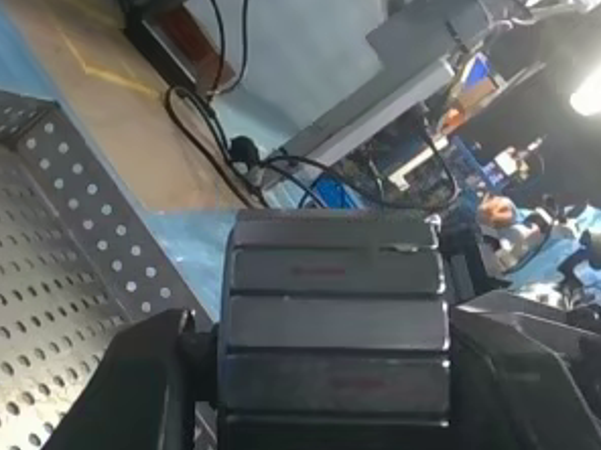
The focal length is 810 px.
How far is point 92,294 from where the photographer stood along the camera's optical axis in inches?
16.21

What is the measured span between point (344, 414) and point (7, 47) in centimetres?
52.5

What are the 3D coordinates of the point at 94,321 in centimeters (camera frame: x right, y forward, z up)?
(-10.5, 39.5, -4.9)

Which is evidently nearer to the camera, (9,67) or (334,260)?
(334,260)

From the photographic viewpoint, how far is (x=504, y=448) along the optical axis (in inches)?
2.89

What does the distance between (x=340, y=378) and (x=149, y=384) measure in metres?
0.02

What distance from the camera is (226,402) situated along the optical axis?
83 mm

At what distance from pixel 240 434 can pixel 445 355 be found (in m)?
0.02

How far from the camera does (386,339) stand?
86mm

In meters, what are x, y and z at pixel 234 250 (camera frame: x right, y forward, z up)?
(-0.008, 0.093, -0.003)

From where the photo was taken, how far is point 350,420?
8.3 centimetres

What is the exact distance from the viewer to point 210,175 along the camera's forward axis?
0.86 m

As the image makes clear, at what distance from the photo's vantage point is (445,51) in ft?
3.23

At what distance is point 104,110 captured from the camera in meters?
0.66

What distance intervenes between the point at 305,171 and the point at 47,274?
63.7cm

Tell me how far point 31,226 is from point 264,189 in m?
0.64

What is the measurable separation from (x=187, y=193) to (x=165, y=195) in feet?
0.25

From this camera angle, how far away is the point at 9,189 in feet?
1.33

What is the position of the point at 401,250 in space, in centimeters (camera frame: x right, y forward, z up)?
(1.1, 9.4, -0.3)

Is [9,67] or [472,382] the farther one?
[9,67]
